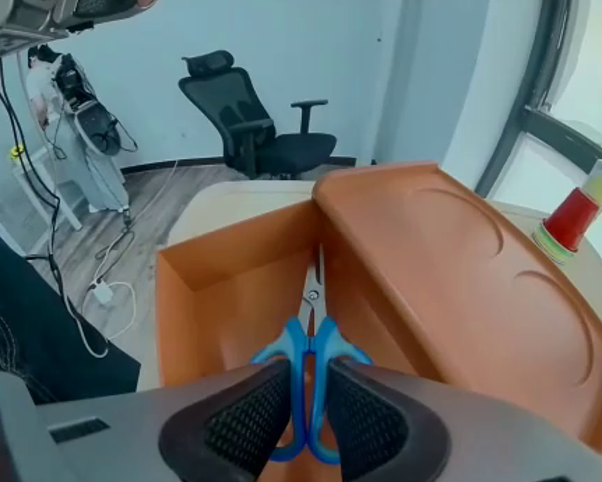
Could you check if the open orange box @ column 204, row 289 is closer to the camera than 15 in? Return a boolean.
true
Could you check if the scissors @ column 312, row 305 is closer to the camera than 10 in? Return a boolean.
true
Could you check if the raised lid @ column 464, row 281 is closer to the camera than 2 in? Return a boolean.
false
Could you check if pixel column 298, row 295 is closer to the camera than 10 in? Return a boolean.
true
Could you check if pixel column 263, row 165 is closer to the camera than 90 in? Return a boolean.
true
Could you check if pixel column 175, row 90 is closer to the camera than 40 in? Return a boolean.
false
